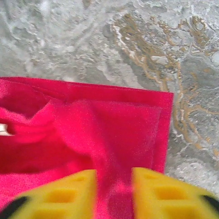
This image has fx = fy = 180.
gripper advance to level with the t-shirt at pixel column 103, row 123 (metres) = 0.064
